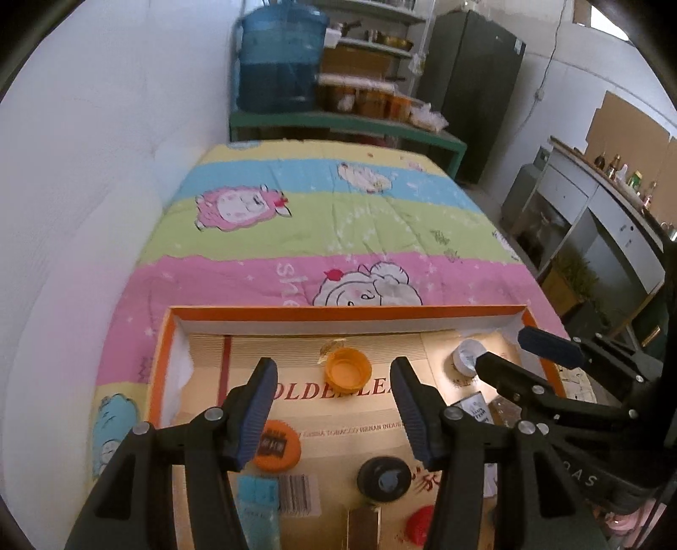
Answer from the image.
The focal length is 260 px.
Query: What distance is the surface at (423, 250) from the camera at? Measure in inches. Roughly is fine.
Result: I'd estimate 11 in.
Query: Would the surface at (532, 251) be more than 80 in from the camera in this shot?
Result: no
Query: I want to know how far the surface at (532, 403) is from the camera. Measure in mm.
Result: Roughly 90 mm.
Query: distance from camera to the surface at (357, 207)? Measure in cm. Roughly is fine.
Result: It's roughly 31 cm from the lens.
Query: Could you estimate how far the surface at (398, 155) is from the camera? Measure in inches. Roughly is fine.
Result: The surface at (398, 155) sits about 20 in away.
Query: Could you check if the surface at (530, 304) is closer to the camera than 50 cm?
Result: yes
